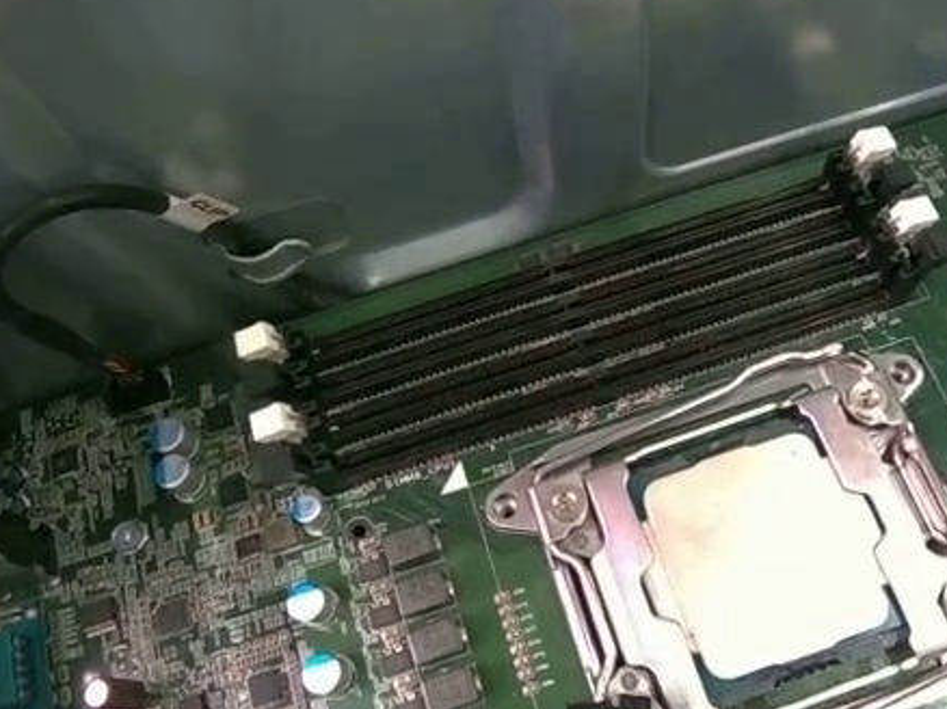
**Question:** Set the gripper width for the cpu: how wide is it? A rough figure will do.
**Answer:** 49 mm.

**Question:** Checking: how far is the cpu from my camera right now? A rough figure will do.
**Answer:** 173 mm.

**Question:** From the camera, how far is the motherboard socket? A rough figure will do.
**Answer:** 180 mm.

